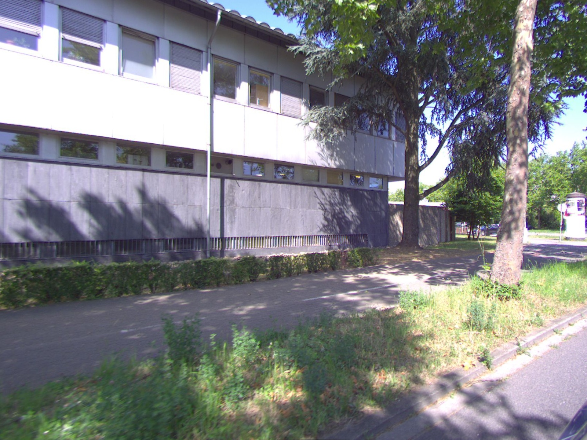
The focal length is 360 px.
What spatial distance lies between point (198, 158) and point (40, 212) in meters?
5.04

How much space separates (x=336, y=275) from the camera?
31.1 feet

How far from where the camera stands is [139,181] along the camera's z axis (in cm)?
1227

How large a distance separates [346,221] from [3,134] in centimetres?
1329

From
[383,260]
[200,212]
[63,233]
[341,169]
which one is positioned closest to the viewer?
[63,233]

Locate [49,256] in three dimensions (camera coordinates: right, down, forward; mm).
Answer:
(-7013, 1013, 10895)

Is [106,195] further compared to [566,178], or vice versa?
[566,178]

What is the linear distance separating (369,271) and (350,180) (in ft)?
41.1

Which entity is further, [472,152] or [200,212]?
[472,152]

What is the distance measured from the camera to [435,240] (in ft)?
73.8

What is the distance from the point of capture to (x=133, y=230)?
12.2m

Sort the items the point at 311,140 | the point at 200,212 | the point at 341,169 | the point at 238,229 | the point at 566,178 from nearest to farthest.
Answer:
the point at 200,212 < the point at 238,229 < the point at 311,140 < the point at 341,169 < the point at 566,178

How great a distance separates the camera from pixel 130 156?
1243cm

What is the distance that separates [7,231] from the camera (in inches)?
405

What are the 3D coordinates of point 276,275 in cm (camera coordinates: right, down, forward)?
(-43, 137, 943)

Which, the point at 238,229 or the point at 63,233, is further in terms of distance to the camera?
the point at 238,229

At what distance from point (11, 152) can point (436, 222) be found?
20.7 meters

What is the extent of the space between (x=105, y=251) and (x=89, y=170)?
8.01ft

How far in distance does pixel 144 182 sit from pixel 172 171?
38.9 inches

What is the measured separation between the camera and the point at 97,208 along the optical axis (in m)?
11.5

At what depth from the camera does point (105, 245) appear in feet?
38.6

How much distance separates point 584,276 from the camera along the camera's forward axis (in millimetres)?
8730

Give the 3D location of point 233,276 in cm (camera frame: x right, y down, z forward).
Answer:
(-139, 128, 866)
